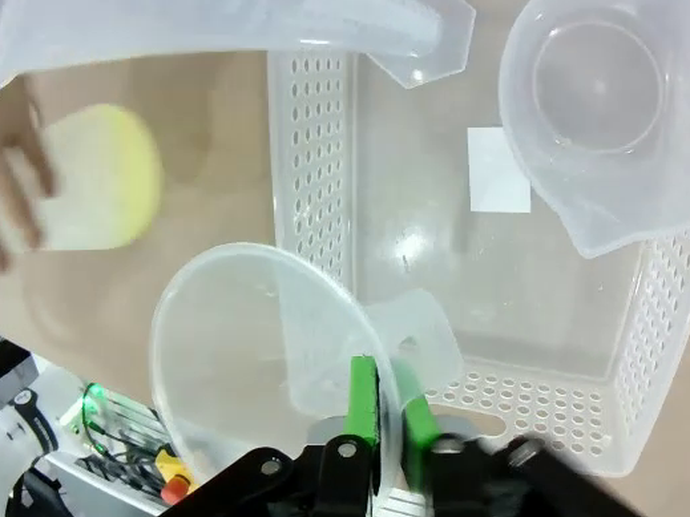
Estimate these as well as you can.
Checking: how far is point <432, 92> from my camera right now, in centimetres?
About 26.6 cm.

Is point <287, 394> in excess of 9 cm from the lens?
Yes.

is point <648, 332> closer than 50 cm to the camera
Yes.

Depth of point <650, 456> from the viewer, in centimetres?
About 29.2 cm.

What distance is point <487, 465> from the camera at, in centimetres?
About 9.9 cm.

